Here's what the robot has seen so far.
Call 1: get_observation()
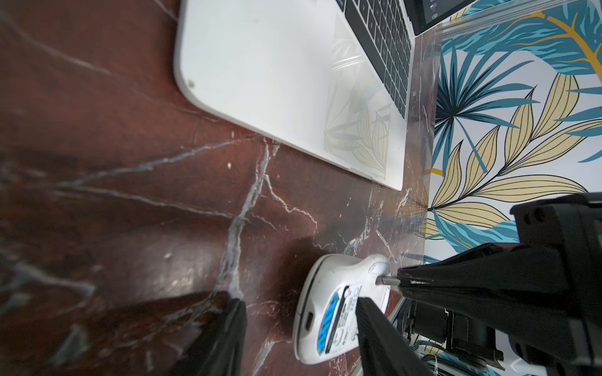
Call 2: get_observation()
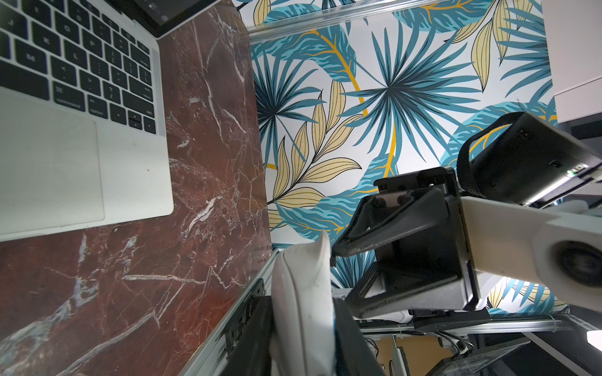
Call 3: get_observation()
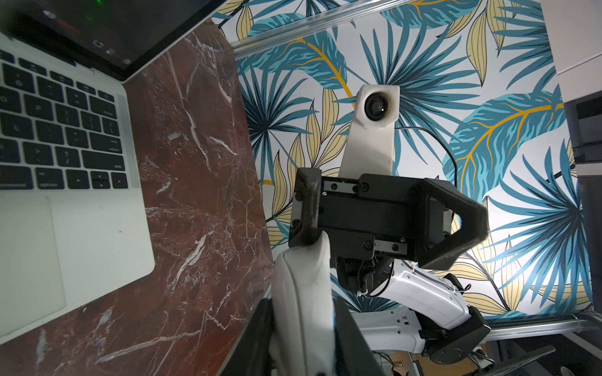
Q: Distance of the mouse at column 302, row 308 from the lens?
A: 6.8 centimetres
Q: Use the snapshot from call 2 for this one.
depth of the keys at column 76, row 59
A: 18.1 centimetres
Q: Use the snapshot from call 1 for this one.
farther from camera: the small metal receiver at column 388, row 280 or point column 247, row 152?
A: the small metal receiver at column 388, row 280
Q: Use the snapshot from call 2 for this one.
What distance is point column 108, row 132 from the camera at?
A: 20.2 centimetres
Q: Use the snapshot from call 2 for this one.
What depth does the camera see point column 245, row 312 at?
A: 44.8 centimetres
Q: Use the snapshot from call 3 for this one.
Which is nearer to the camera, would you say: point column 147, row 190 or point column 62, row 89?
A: point column 62, row 89
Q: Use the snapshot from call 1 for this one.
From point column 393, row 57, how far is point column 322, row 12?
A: 15.3 centimetres
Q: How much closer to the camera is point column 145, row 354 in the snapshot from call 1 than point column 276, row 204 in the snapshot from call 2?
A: 71.5 centimetres
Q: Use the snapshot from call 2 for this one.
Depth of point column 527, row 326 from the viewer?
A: 67.7 centimetres
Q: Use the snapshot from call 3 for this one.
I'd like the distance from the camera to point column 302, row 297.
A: 7.0 centimetres
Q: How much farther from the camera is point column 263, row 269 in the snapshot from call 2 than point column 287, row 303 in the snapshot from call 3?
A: 54.4 centimetres
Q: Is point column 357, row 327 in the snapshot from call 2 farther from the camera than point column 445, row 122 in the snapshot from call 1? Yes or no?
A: no
